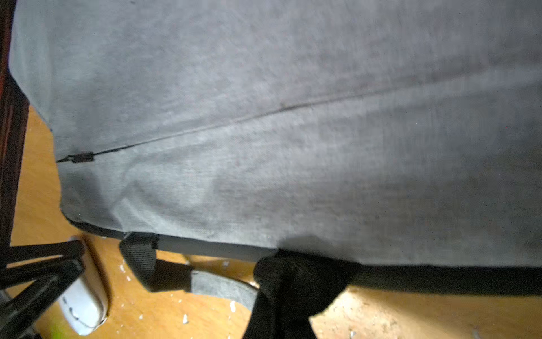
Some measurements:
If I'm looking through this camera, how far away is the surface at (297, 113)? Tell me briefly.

Roughly 3.7 inches from the viewpoint.

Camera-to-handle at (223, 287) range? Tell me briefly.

Somewhere near 5.7 inches.

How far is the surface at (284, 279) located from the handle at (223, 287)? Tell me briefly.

~3.4 inches

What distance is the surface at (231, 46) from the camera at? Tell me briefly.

4.2 inches, roughly.

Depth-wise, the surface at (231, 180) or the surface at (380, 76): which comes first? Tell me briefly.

Going with the surface at (380, 76).

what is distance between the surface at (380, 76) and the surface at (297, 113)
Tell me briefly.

~1.5 inches

